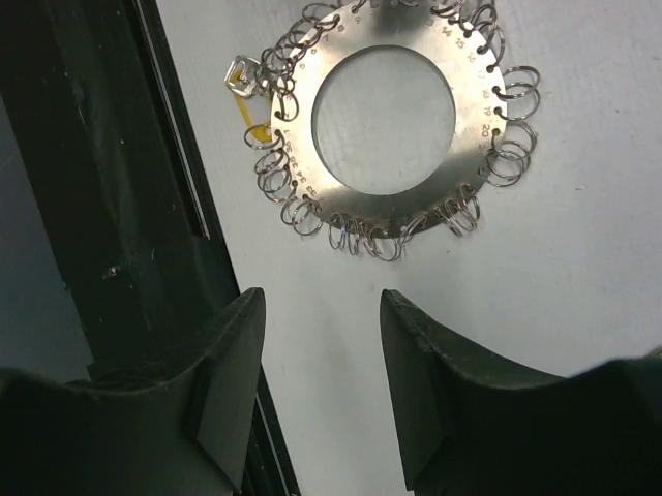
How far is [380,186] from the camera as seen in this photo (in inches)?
9.93

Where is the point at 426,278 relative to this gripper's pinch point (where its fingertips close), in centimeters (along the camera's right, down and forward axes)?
(6.3, 0.1, 10.3)

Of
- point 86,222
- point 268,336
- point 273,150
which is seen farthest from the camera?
point 86,222

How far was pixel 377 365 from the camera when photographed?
0.882 feet

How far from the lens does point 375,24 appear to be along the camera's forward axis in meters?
0.238

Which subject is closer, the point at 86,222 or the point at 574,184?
the point at 574,184

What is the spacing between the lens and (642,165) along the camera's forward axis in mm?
212

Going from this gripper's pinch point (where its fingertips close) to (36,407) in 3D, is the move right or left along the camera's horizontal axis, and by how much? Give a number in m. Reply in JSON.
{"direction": "left", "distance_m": 0.024}

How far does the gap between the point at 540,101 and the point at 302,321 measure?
196 mm

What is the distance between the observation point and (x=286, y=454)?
299 mm

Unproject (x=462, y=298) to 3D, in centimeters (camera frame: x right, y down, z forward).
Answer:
(8.2, 3.1, 24.7)

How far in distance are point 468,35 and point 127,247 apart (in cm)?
27.4

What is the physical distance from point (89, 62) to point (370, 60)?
0.211 m

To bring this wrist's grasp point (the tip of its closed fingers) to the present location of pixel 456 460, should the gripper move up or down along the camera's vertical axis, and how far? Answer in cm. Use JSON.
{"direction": "down", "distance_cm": 1.7}

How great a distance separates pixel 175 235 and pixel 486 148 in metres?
0.219

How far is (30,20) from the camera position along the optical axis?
0.304 metres

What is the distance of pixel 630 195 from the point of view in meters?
0.216

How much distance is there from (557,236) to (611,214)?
0.029 metres

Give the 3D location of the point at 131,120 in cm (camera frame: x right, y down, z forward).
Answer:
(-14.4, -9.2, 29.5)

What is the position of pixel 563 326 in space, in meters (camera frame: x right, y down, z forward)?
(0.136, 0.046, 0.234)

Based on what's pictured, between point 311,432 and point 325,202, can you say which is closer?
point 325,202

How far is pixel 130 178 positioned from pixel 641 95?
0.324 m

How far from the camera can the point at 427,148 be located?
9.49 inches

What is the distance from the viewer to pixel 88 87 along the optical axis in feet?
0.985

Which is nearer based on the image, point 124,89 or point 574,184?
point 574,184

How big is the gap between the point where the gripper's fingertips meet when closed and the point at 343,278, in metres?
0.118

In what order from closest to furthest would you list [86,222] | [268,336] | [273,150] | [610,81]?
[610,81], [273,150], [268,336], [86,222]
